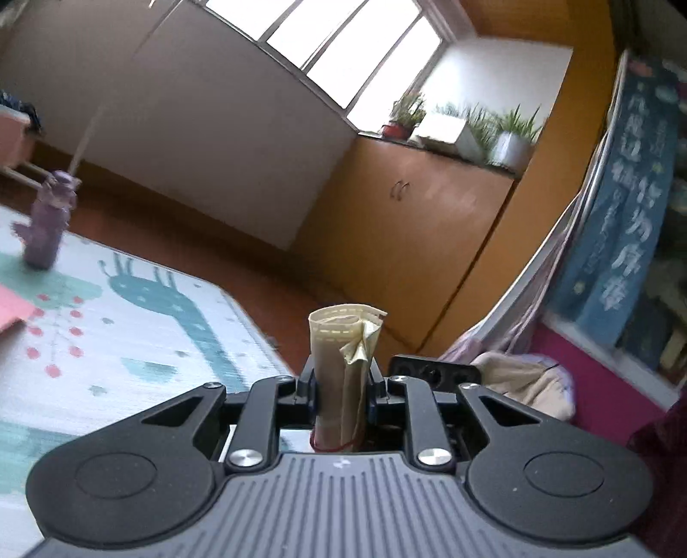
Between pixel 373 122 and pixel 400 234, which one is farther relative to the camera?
pixel 373 122

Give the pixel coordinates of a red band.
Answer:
(335, 446)

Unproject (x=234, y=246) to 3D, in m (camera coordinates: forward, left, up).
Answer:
(1.668, 0.574, 0.209)

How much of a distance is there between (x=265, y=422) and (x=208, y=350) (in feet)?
2.007

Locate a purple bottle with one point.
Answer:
[47,219]

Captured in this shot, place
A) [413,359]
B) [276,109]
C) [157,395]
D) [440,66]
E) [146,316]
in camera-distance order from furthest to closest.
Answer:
[440,66] > [276,109] > [146,316] > [157,395] > [413,359]

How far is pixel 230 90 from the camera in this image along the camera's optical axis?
4.275 feet

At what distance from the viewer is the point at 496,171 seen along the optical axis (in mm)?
1229

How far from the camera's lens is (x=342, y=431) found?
0.109 m

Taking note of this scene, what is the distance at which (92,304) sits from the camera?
0.476 metres

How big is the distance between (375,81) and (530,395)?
200.6cm

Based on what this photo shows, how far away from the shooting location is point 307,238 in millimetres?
1850

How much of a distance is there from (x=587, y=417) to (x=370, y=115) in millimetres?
2034

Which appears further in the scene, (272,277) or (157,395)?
(272,277)

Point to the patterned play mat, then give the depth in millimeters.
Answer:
(150, 309), 611 millimeters

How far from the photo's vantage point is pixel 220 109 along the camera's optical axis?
1325 millimetres

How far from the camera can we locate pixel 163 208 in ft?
4.480

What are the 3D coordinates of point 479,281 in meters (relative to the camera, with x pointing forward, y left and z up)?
(1.166, -0.538, 0.013)

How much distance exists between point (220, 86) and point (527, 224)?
4.942 ft

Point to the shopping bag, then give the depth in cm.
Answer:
(341,377), 10.7 cm

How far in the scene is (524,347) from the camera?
93.2 centimetres
